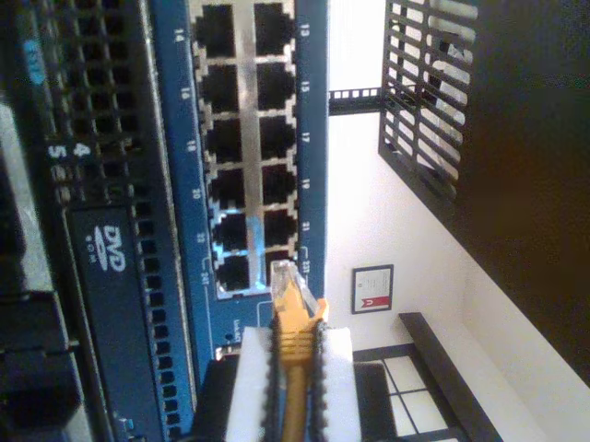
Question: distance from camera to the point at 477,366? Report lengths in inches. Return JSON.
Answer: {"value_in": 170.6}

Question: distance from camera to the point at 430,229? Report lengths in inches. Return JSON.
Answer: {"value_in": 171.6}

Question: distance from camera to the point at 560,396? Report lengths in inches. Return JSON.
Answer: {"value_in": 138.2}

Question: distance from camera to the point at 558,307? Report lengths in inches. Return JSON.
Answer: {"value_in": 12.7}

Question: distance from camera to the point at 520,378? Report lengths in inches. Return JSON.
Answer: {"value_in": 156.4}

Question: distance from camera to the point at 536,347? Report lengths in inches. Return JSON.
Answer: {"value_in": 147.7}

